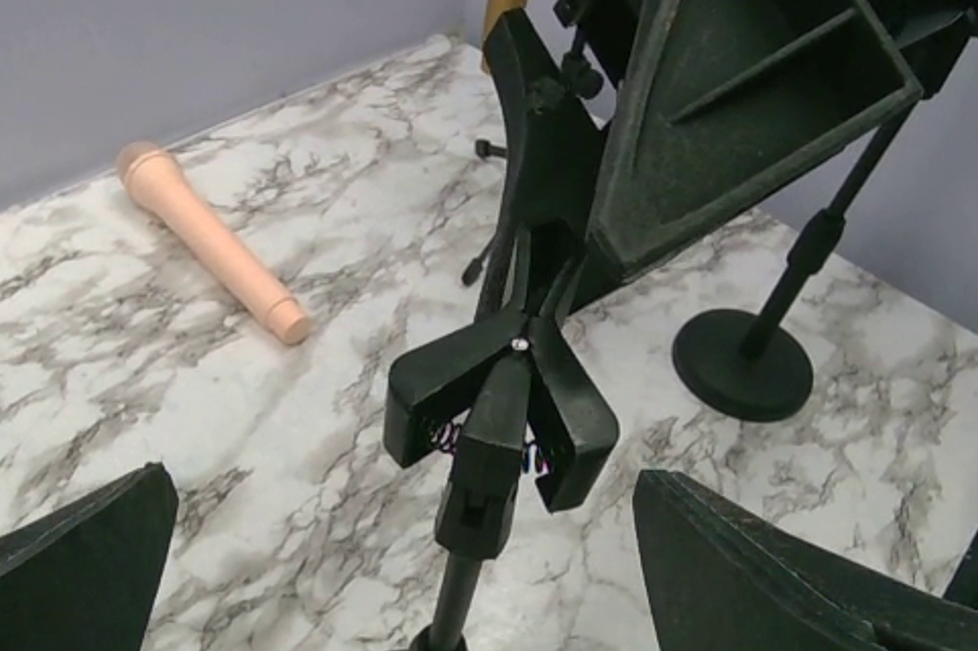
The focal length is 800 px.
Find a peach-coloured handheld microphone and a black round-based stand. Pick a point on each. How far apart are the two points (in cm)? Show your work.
Peach-coloured handheld microphone: at (155, 180), depth ≈ 63.0 cm
Black round-based stand: at (765, 387), depth ≈ 60.2 cm
Difference in the image plane ≈ 50.1 cm
Depth difference = 63.0 - 60.2 = 2.8 cm
Distance = √(difference in the image plane² + depth difference²) = √(50.1² + 2.8²) = 50.2 cm
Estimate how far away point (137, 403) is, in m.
0.538
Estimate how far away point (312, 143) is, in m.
0.758
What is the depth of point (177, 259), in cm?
63.3
